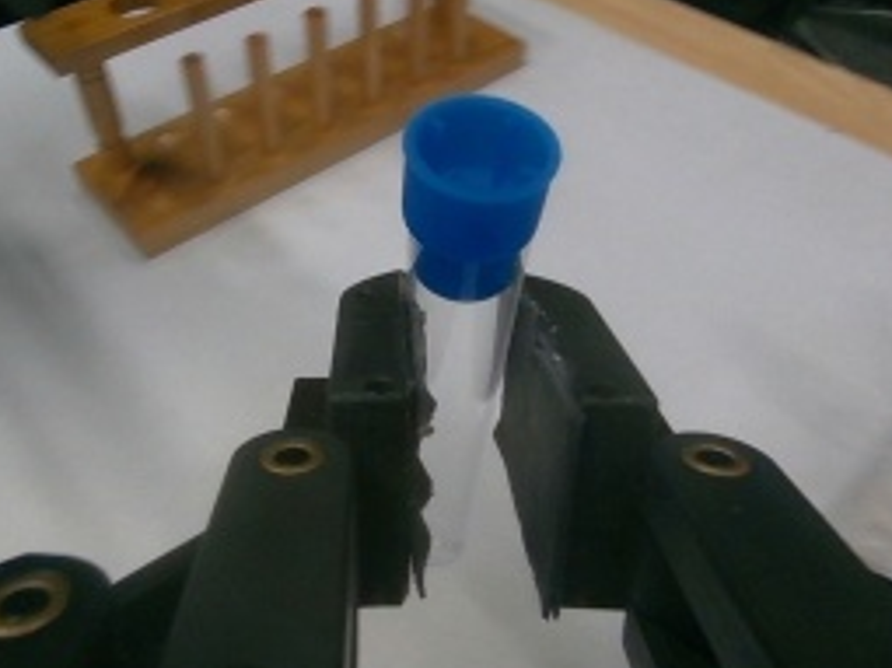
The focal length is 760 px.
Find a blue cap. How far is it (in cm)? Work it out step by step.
Location: (480, 141)
Edge pixels: (480, 96), (480, 299)
Size in the image = 299 - 96 = 203 px
Actual size ~ 1.9 cm
Distance from the camera = focal length * actual size / size in the image = 760 * 1.9 / 203 = 7.1 cm
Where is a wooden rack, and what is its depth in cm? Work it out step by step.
Location: (176, 176)
Edge pixels: (94, 136), (466, 1)
Size in the image = sqrt((466 - 94)**2 + (136 - 1)**2) = 396 px
Actual size ~ 19.2 cm
Distance from the camera = focal length * actual size / size in the image = 760 * 19.2 / 396 = 36.8 cm
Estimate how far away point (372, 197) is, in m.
0.35
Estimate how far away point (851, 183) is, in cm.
35.4
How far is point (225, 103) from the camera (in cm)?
38.2
